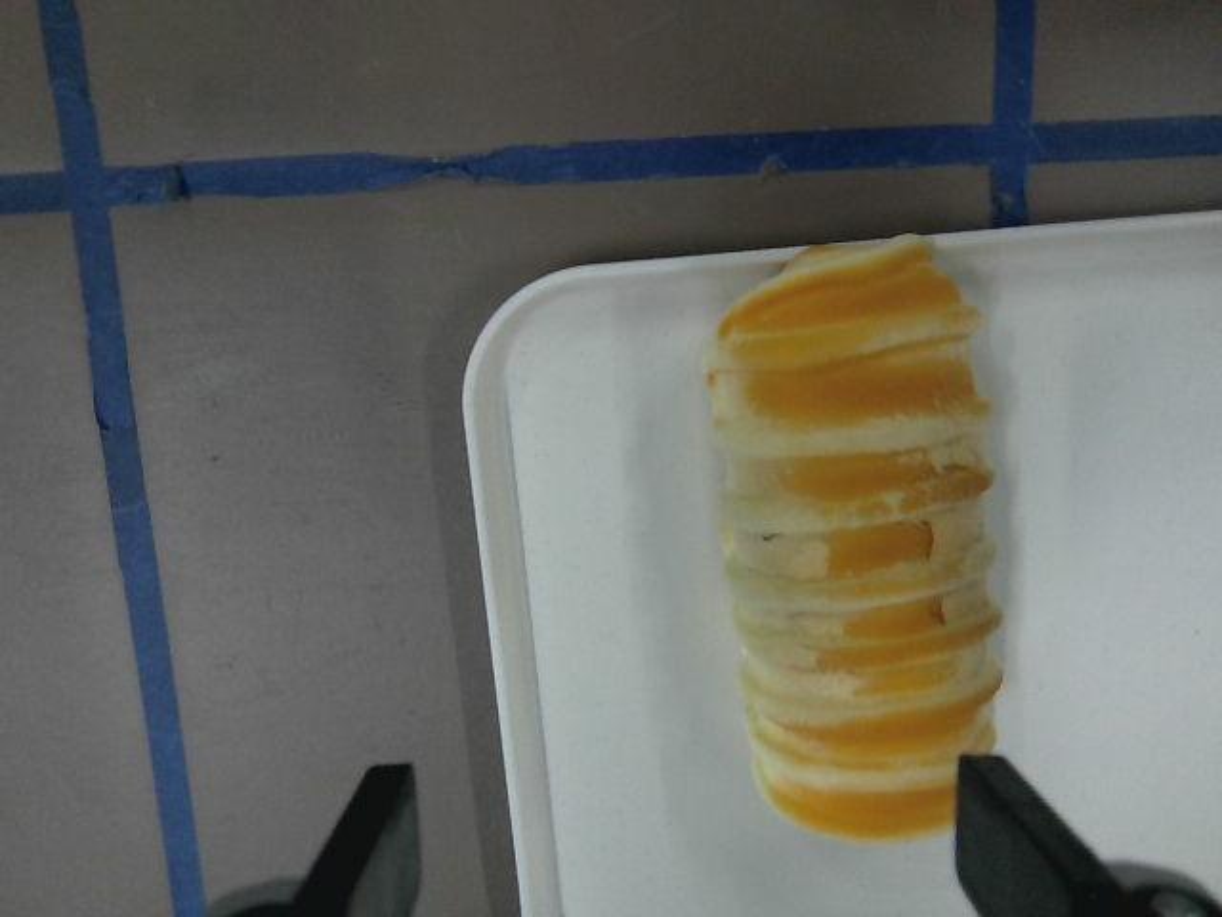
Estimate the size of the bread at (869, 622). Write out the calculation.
Actual size ≈ 14.3 cm
Opposite edges: (833, 247), (891, 838)
Size in the image = √((891 - 833)² + (838 - 247)²) = 594 px
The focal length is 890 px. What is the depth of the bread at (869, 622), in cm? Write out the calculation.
Distance = focal length · actual size / size in the image = 890 · 14.3 / 594 = 21.4 cm
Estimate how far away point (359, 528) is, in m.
0.24
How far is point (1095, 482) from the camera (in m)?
0.24
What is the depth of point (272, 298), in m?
0.23
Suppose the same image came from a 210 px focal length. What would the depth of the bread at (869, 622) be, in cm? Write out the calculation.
Distance = focal length · actual size / size in the image = 210 · 14.3 / 594 = 5.1 cm
